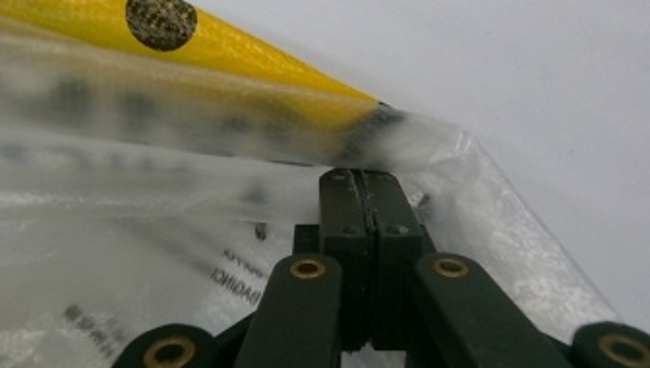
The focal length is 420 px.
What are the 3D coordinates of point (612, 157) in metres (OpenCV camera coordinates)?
(0.079, -0.007, 0.115)

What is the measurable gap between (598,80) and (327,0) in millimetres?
90

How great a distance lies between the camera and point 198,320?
92 mm

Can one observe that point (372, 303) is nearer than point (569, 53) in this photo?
Yes

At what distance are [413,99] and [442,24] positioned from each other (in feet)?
0.103

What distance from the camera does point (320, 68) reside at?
0.447 ft

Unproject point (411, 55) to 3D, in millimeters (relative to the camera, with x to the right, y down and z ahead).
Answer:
(28, -41, 135)

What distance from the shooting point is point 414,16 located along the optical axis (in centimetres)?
14.1

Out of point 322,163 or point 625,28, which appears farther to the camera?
point 625,28

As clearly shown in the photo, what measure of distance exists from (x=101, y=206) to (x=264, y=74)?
0.052m

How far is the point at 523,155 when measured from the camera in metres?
0.117

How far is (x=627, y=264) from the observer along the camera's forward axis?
0.337ft

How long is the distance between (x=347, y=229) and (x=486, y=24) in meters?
0.097

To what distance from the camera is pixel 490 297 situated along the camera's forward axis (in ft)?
0.212

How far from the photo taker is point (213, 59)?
111 millimetres

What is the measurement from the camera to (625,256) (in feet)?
0.340

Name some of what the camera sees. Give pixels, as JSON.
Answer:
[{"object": "thin yellow packet", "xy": [209, 43]}]

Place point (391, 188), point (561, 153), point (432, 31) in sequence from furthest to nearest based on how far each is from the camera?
point (432, 31) > point (561, 153) > point (391, 188)
